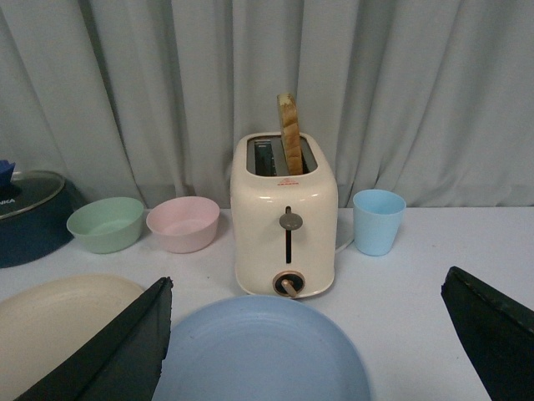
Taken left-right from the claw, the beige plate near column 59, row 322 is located 263 mm left.
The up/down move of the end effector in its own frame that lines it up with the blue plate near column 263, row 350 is 252 mm down.
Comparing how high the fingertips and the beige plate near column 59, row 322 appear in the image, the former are higher.
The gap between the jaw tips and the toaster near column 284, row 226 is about 245 mm.
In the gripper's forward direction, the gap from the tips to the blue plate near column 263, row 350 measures 159 mm.
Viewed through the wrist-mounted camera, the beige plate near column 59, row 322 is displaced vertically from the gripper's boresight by 256 mm down.
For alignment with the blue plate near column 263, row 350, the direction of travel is left.
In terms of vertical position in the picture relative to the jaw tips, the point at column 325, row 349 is further down.
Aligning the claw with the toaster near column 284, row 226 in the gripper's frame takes 10 mm right and 123 mm down.
